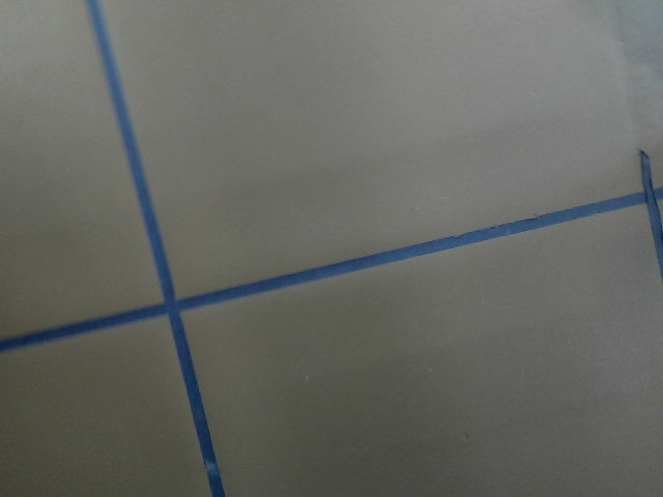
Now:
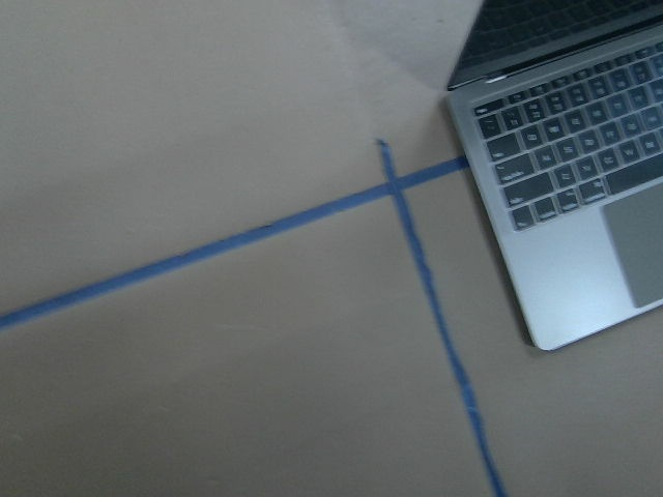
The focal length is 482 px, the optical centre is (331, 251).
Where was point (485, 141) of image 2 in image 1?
out of view
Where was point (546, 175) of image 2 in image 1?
out of view
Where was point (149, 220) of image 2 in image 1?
[432, 201]
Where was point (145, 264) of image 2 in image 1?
[425, 241]
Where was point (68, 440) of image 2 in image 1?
[345, 386]
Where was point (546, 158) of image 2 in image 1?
out of view
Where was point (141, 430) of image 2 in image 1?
[406, 385]
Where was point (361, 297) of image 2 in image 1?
[607, 292]
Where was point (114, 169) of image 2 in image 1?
[407, 152]
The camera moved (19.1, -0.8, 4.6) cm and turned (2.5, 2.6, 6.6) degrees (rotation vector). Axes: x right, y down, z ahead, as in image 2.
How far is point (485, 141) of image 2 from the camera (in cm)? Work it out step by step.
Match in image 1: out of view, so can't triangulate
Depth ≈ 37.2 cm
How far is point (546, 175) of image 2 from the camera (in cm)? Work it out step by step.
Match in image 1: out of view, so can't triangulate
Depth ≈ 37.6 cm
